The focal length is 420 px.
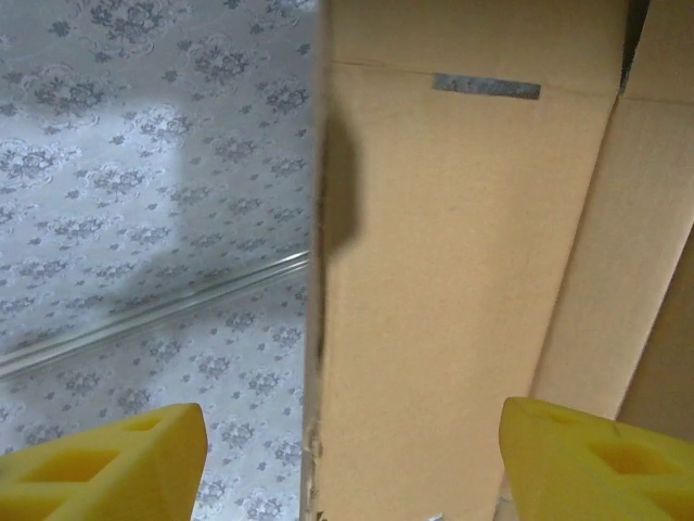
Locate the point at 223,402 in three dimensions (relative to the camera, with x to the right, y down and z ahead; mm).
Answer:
(-200, 227, 679)

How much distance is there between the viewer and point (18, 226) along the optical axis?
0.447m

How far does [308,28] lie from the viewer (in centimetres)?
39.8

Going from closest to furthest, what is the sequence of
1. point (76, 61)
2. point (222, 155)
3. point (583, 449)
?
1. point (583, 449)
2. point (76, 61)
3. point (222, 155)

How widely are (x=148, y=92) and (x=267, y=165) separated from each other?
0.599 feet

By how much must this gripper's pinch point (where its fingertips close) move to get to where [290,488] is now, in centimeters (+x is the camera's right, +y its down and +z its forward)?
(-8.9, 30.9, 54.3)

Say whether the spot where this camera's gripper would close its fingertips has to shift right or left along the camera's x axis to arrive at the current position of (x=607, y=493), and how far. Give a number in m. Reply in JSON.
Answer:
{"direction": "right", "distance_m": 0.035}

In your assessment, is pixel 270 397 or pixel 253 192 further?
pixel 270 397

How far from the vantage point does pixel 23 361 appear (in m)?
0.651

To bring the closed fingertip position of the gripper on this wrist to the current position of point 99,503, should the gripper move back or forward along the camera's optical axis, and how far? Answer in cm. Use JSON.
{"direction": "back", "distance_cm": 3.6}

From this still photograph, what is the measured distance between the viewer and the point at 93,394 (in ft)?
2.163

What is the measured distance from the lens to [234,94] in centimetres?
42.7

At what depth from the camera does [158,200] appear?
50.9cm

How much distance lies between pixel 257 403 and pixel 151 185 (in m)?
0.384

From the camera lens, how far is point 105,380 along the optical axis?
67.1cm

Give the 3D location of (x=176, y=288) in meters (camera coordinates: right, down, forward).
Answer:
(-0.289, 0.046, 0.708)

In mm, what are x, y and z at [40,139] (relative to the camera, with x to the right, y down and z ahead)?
(-275, -108, 374)

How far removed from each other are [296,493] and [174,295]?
37.2 centimetres

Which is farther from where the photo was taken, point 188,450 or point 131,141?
point 131,141

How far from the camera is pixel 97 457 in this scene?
2.81 inches

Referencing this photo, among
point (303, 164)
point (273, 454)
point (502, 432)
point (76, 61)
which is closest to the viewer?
point (502, 432)

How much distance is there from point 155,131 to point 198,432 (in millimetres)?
404

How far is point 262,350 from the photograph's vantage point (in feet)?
2.375

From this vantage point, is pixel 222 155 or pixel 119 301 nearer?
pixel 222 155

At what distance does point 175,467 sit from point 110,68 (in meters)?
0.373

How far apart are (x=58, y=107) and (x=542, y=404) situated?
42.5cm

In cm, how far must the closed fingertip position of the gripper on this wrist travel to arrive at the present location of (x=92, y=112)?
39.9
